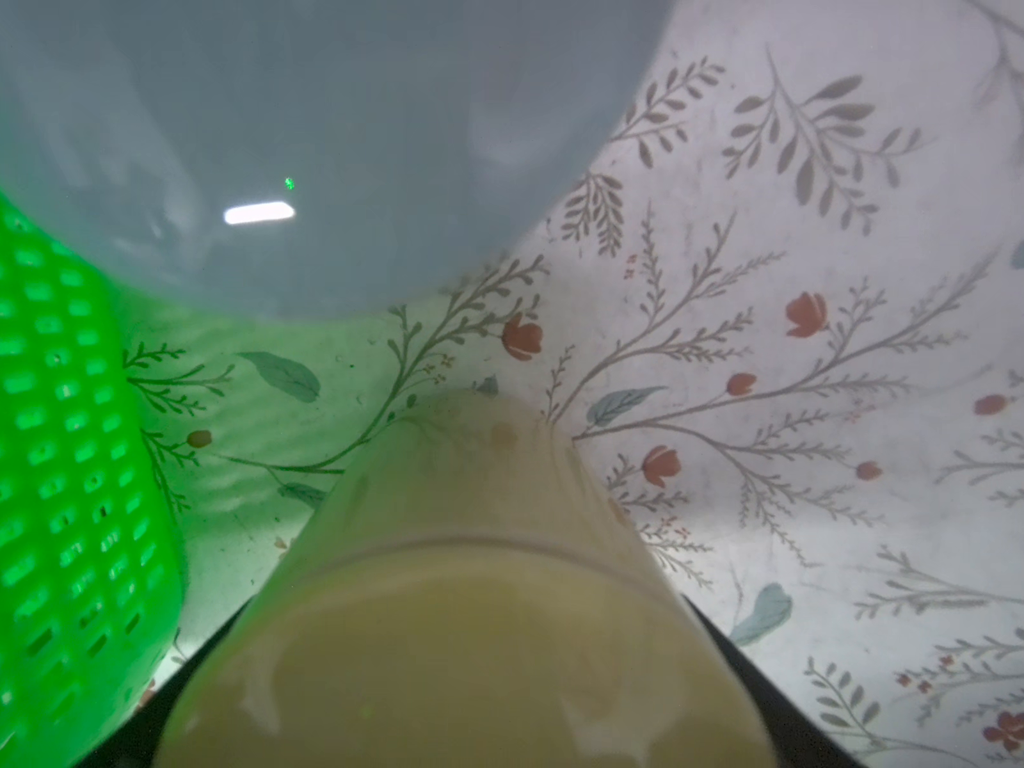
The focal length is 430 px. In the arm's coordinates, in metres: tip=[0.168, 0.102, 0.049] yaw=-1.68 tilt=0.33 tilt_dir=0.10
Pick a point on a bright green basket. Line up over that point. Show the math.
Bright green basket: at (18, 564)
Spot straight below the gripper: (475, 522)
Error right in the picture ≈ -0.094 m
Error up in the picture ≈ 0.014 m, ignoring height (the point only appears below the landing spot because of the viewpoint)
Picture right, in the arm's axes = (cos(yaw), sin(yaw)) = (cos(-1.68), sin(-1.68)) = (-0.109, -0.994)
Picture up, in the arm's axes = (-sin(yaw), cos(yaw)) = (0.994, -0.109)
Move = error right × picture right + error up × picture up = -0.094 × (-0.109, -0.994) + 0.014 × (0.994, -0.109) = (0.024, 0.092) m
Goal = tip + move = (0.168, 0.102) + (0.024, 0.092) = (0.192, 0.194) m
Length of the move = √(0.024² + 0.092²) = 0.095 m
Lined up to begin with (within 0.02 m)? 0.095 ≥ 0.02, so no
